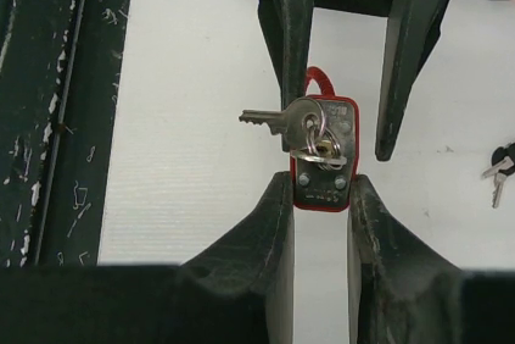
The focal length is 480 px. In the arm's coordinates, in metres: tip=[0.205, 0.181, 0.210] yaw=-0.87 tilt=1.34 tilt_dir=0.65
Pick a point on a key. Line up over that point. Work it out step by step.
Key: pixel (290, 122)
Spot straight below the gripper: (323, 187)
Error right in the image ≈ -0.013 m
Error up in the image ≈ 0.012 m
Image right, in the arm's axes = (cos(yaw), sin(yaw)) = (cos(-0.87), sin(-0.87)) = (0.645, -0.764)
Image up, in the arm's axes = (-sin(yaw), cos(yaw)) = (0.764, 0.645)
Move = error right * image right + error up * image up = -0.013 * (0.645, -0.764) + 0.012 * (0.764, 0.645) = (0.001, 0.018) m
New position = tip + move = (0.205, 0.181) + (0.001, 0.018) = (0.206, 0.199) m
Distance to move = sqrt(0.001^2 + 0.018^2) = 0.018 m
Already lined up (within 0.02 m)? 0.018 < 0.02, so yes
